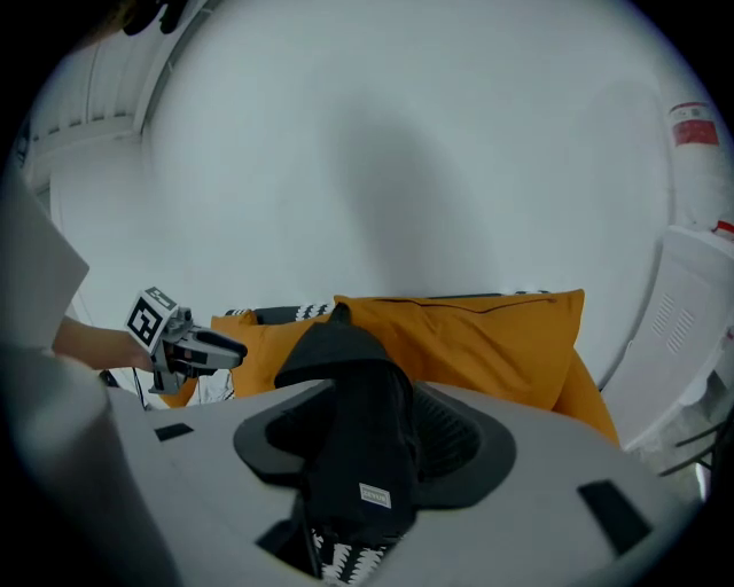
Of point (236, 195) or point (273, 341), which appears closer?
point (273, 341)

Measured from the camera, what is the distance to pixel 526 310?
27.9 centimetres

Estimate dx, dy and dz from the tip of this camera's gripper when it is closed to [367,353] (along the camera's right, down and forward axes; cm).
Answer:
(0.6, 1.4, 8.4)

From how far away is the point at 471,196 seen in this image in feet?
1.14

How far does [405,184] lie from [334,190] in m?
0.21

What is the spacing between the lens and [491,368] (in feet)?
0.86

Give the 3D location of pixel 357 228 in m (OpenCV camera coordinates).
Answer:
(-0.034, -0.193, 0.490)

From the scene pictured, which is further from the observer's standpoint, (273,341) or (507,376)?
(273,341)

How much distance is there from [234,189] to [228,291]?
65.7cm

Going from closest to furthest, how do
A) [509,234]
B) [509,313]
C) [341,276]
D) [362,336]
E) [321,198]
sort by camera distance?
[362,336], [509,313], [509,234], [321,198], [341,276]

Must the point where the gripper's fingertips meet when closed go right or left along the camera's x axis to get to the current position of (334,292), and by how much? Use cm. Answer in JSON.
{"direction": "left", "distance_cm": 11.9}

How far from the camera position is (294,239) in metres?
0.58

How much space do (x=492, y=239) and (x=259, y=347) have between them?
0.76m

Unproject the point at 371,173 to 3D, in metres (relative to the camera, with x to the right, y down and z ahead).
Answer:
(0.006, -0.320, 0.405)

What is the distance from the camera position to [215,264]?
88.4 cm

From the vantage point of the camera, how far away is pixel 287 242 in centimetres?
60.1

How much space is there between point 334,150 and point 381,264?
1.183ft

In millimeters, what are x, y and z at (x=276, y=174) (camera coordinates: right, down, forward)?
(-318, -415, 490)

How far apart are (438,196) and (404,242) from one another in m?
0.15

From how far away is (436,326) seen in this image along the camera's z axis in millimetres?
334

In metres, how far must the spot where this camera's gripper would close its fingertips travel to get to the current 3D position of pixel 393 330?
0.25

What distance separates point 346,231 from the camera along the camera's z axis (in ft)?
1.65

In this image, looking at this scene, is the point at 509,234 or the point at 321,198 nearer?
the point at 509,234

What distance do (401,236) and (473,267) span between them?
210 millimetres

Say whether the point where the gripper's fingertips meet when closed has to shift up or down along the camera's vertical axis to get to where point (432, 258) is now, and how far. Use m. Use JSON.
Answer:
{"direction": "up", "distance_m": 0.151}

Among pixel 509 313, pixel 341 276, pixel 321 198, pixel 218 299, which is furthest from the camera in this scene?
pixel 218 299

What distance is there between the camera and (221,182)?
0.58m
